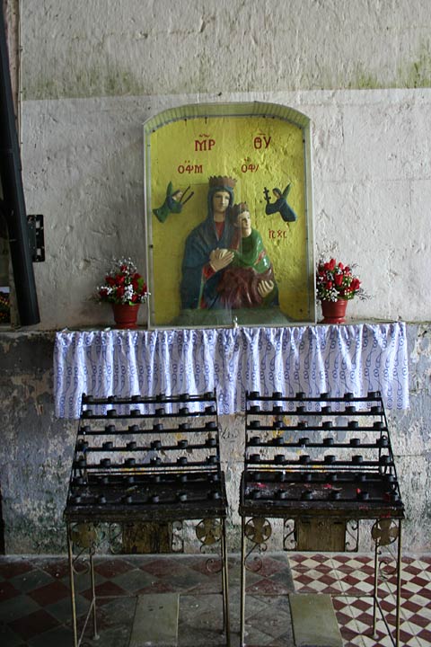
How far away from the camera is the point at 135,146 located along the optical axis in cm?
548

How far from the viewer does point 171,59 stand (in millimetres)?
5434

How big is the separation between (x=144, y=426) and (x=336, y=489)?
78.6 inches

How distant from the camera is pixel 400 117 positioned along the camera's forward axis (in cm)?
541

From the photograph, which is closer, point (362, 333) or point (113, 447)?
point (113, 447)

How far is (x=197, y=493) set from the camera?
384cm

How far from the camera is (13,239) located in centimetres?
522

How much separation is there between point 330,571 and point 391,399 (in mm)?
1349

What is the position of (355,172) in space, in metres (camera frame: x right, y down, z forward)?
(1.12, -1.21, 5.45)

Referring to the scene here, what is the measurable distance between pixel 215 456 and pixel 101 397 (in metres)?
1.33

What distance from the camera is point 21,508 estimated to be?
5445mm

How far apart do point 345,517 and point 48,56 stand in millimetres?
4181

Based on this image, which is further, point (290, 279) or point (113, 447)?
point (290, 279)

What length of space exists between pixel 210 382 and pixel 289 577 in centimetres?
153

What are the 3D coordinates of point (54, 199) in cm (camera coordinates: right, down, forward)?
(-130, -100, 550)

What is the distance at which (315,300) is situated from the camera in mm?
5262

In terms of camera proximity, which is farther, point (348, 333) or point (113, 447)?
point (348, 333)

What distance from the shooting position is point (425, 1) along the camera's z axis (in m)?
5.39

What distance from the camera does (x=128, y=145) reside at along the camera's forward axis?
548cm

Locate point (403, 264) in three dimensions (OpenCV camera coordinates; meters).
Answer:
(1.51, -0.47, 5.46)

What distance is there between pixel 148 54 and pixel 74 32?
2.02ft
